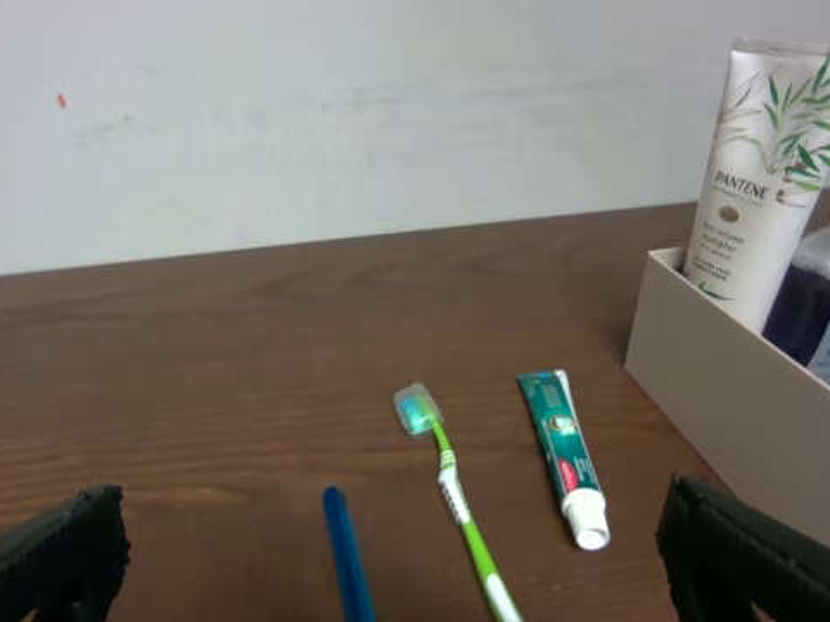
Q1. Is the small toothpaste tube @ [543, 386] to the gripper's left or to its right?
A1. Right

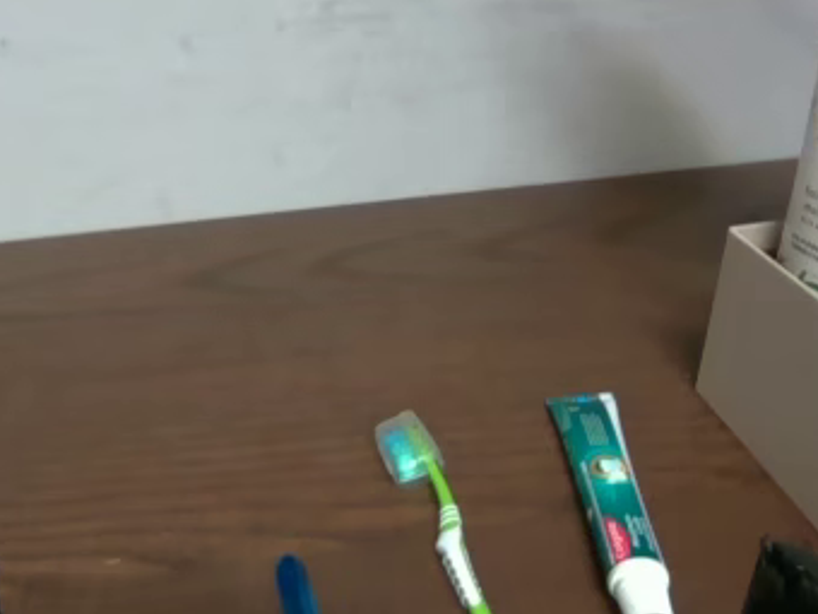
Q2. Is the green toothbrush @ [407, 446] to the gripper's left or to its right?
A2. Right

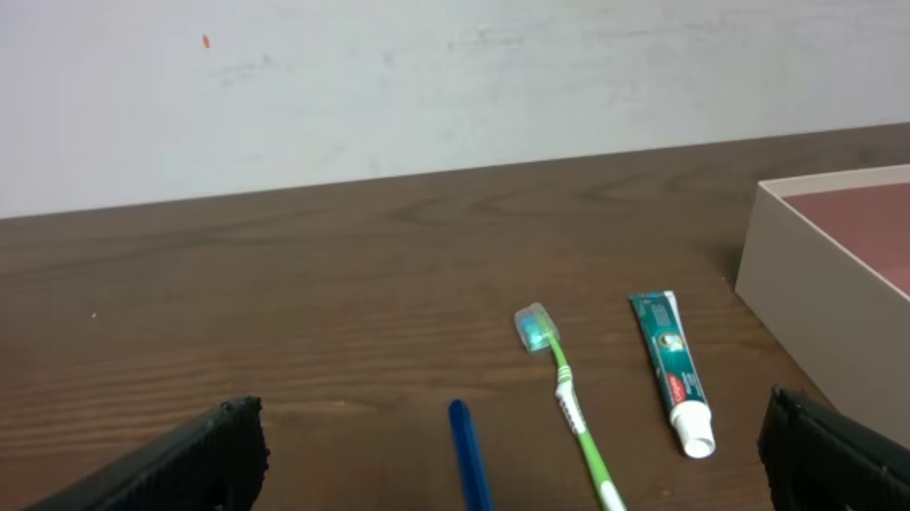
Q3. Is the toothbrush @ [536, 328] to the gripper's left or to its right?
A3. Right

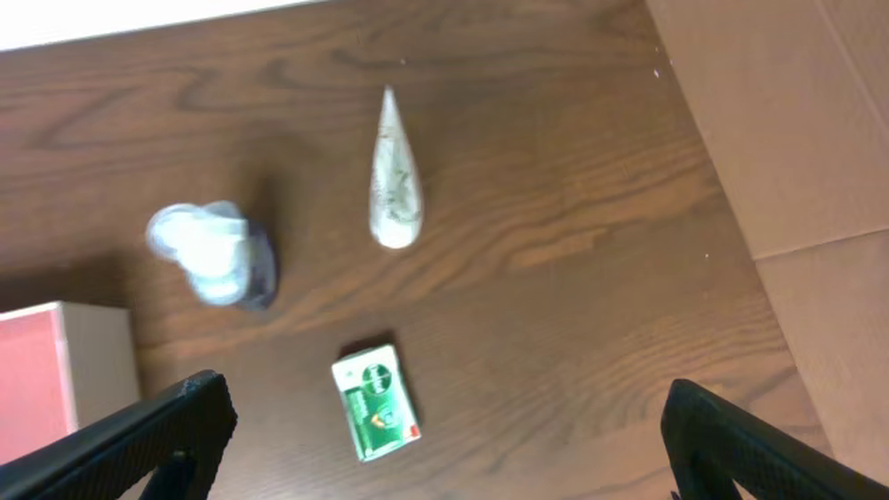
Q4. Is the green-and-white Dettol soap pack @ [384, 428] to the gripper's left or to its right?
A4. Left

